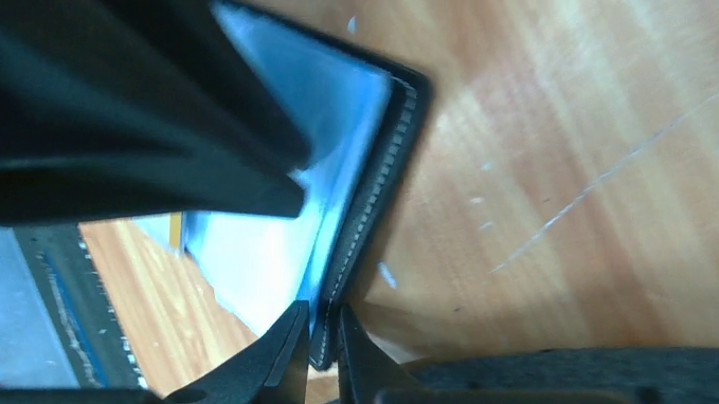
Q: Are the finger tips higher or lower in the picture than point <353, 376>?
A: higher
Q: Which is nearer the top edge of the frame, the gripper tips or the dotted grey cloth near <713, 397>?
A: the gripper tips
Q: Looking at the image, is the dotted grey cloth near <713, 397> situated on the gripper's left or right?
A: right
